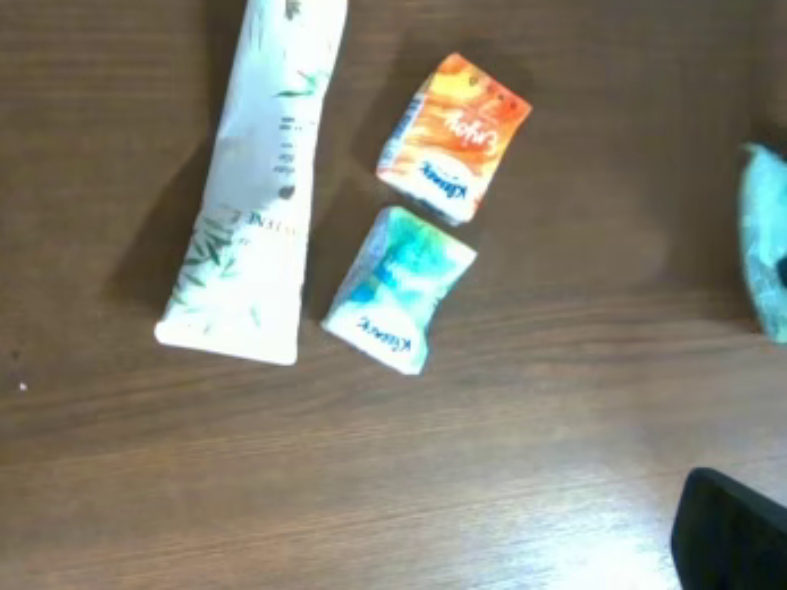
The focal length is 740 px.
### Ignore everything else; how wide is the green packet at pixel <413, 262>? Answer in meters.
0.045m

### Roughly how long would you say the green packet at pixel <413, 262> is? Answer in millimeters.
70mm

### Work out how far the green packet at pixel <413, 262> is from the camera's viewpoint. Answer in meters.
0.366m

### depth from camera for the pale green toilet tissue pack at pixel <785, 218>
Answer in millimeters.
420mm

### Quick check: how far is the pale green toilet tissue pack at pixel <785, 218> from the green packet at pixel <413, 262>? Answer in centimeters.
22.9cm

